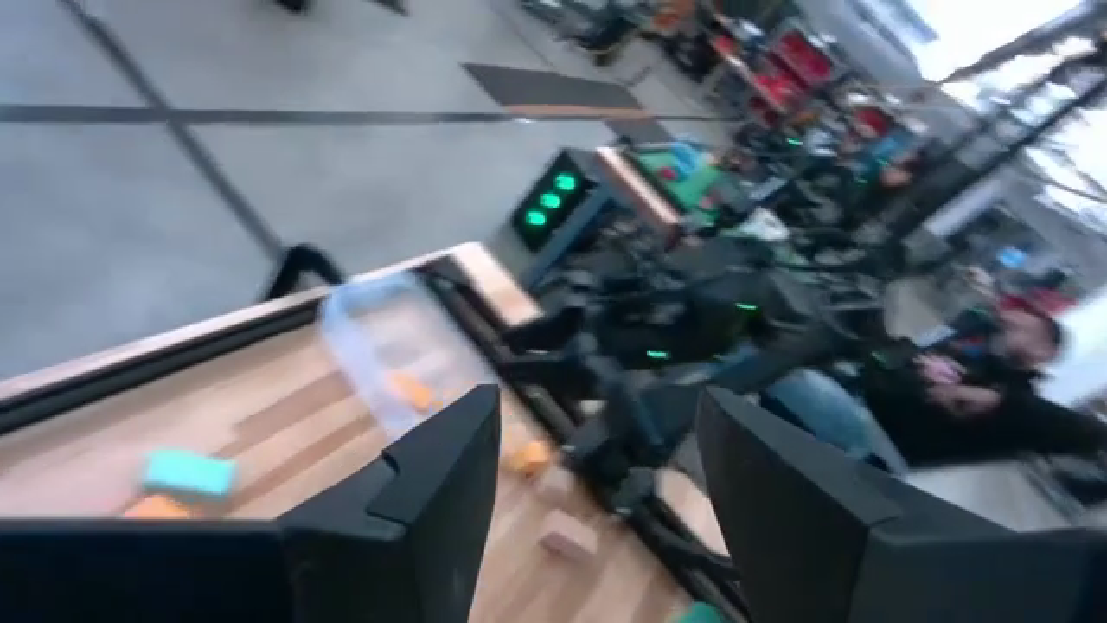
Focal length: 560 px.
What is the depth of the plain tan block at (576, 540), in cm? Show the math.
Real span ≈ 6.7 cm
Endpoints: (544, 524), (595, 550)
Span in pixels = √((595 − 544)² + (550 − 524)²) = 57 px
Distance = focal length × real span ÷ span in pixels = 560 × 6.7 ÷ 57 = 65.8 cm
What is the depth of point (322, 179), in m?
2.191
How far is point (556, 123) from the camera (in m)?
4.152
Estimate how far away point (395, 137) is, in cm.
271.8
